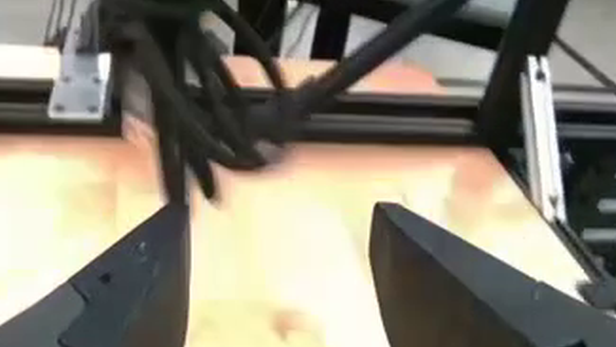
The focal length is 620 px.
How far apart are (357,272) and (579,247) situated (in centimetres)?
20.4

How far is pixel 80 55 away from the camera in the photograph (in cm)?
61.7

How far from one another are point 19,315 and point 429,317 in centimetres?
5.2

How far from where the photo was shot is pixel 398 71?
0.754m

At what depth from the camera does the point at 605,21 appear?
11.370 feet

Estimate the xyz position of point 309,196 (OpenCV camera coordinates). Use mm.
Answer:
(0, 19, 541)

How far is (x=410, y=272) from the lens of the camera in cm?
9.1

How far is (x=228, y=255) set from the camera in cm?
46.5

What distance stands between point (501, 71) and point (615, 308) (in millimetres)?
238

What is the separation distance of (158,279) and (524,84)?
1.925 feet

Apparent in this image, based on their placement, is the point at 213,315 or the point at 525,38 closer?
the point at 213,315

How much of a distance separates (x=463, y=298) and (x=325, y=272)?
398 millimetres

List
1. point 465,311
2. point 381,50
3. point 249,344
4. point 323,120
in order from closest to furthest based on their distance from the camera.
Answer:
point 465,311, point 249,344, point 381,50, point 323,120

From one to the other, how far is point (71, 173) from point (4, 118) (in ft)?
0.290

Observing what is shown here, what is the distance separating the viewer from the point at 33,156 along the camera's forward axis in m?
0.512

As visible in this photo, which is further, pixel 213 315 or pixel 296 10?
pixel 296 10

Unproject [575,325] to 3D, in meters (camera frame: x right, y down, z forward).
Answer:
(0.027, 0.016, 0.069)

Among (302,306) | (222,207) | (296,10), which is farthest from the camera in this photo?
(296,10)

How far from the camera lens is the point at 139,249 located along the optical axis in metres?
0.083

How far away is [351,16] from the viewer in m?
0.852

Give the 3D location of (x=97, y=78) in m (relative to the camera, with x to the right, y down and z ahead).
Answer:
(-0.210, -0.094, 0.586)

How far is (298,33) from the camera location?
3.104 feet

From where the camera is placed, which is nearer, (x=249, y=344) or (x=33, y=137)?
(x=249, y=344)
